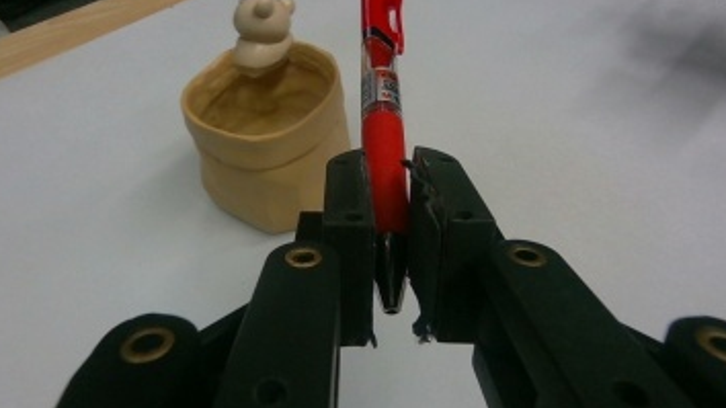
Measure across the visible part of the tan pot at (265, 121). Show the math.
Actual size ~ 7.0 cm
Opposite edges: (200, 149), (344, 128)
Size in the image = sqrt((344 - 200)**2 + (149 - 128)**2) = 146 px
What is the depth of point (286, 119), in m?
0.27
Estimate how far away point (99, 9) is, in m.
0.44
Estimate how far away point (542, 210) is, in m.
0.26
